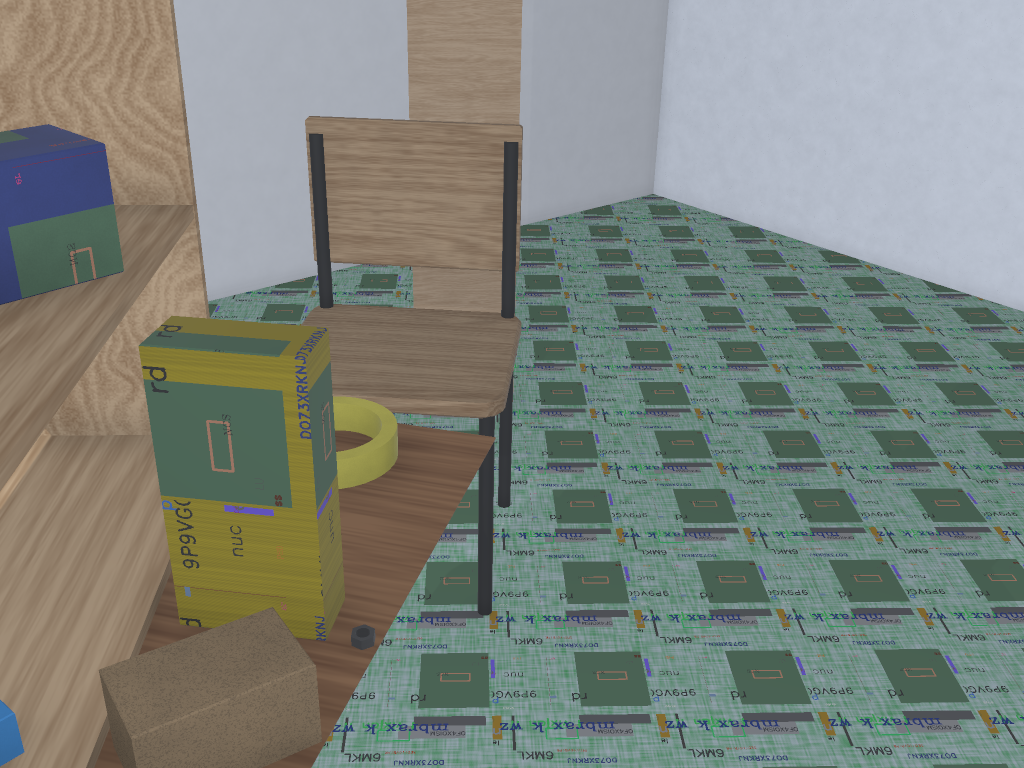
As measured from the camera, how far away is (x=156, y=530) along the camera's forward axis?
2.265 ft

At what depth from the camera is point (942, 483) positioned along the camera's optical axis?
2.516 meters

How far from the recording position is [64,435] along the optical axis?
0.799 m

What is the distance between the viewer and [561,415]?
9.131ft

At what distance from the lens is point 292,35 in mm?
3295

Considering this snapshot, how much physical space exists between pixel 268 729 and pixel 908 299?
3414 millimetres

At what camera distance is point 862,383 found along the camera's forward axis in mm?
2991

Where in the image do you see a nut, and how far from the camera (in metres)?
(363,637), 0.604 metres

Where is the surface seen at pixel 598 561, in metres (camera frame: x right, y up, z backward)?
(0.180, -0.369, -2.210)

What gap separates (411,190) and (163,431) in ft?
5.193

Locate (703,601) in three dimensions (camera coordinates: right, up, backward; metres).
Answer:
(0.378, -0.429, -2.098)

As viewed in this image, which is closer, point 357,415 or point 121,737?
point 121,737

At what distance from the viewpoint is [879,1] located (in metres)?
3.592

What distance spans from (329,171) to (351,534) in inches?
58.98

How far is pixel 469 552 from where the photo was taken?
2.229m

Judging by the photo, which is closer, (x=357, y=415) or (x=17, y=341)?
(x=17, y=341)

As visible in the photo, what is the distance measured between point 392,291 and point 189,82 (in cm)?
90.0

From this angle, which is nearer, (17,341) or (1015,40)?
(17,341)
